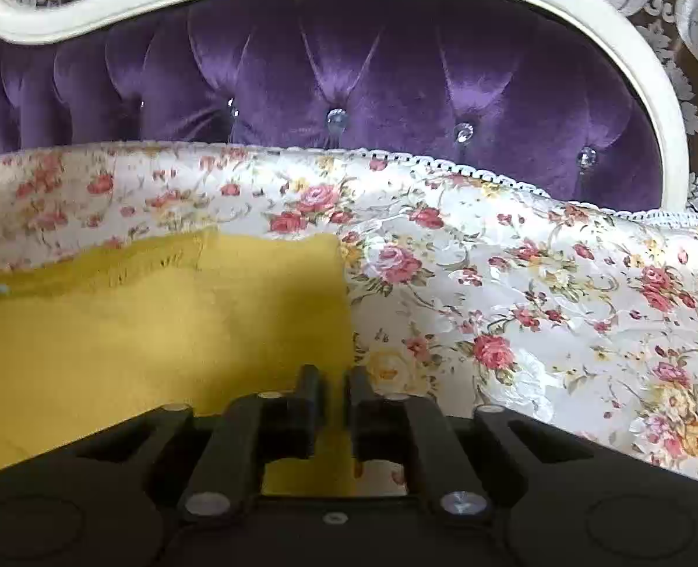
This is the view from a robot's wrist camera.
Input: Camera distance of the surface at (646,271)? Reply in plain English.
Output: The depth is 251 mm.
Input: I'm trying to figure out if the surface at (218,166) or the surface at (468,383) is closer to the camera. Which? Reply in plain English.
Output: the surface at (468,383)
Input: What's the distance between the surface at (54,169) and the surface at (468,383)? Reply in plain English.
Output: approx 357 mm
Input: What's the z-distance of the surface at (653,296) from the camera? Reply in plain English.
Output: The surface at (653,296) sits about 232 mm away.
